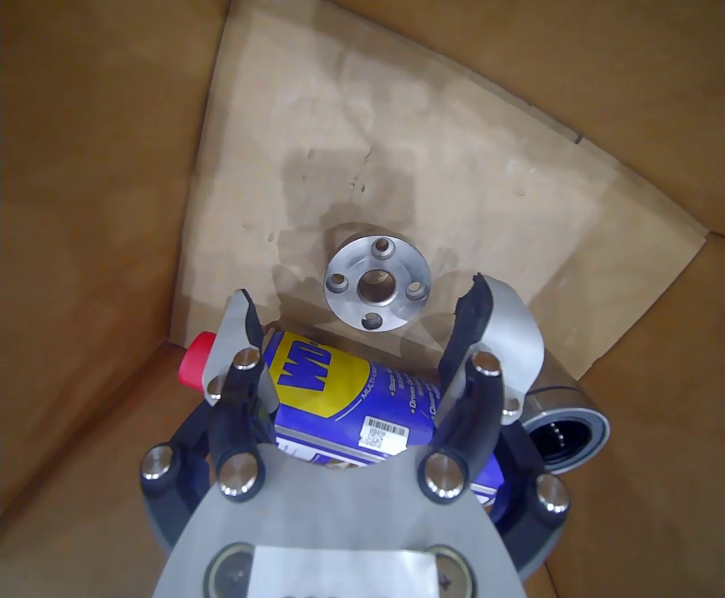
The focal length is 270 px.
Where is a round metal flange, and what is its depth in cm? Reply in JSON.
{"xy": [378, 277], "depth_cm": 15.0}
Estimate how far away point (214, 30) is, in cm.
11.0
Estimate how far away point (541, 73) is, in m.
0.092
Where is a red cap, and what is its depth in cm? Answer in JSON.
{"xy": [192, 366], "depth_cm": 14.2}
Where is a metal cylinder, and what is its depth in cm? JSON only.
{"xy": [567, 428], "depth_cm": 12.3}
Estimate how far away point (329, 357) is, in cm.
15.3
